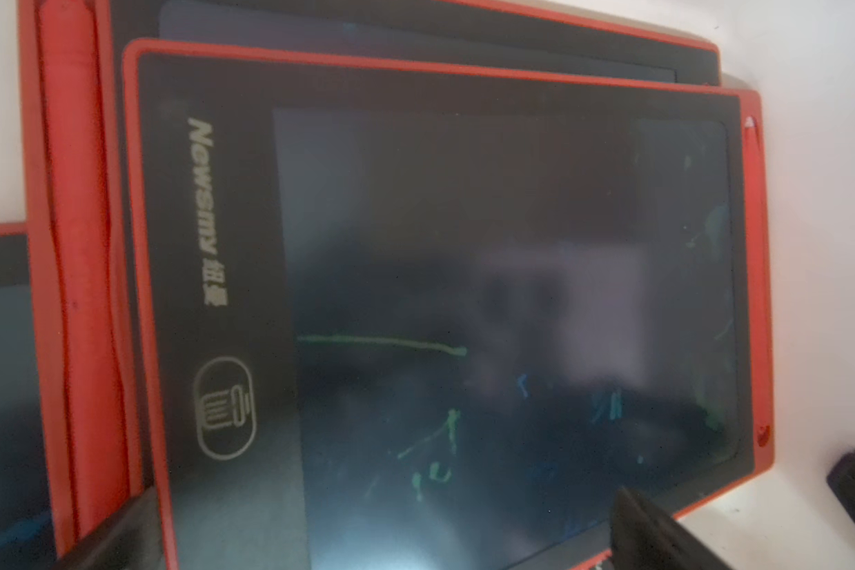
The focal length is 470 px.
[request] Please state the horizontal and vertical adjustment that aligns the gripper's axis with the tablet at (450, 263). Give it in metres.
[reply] right: 0.017; up: 0.028
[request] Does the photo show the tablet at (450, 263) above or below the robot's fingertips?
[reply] above
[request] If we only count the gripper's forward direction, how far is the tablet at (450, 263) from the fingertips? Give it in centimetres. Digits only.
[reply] 5.0
